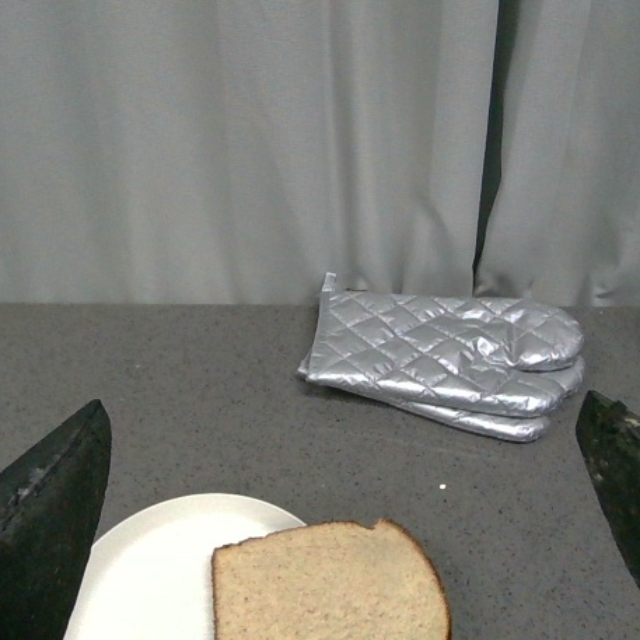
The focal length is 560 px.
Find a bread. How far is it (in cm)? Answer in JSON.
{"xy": [336, 580], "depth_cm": 33.1}
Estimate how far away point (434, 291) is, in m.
0.634
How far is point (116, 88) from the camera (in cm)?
51.3
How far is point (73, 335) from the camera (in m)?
0.578
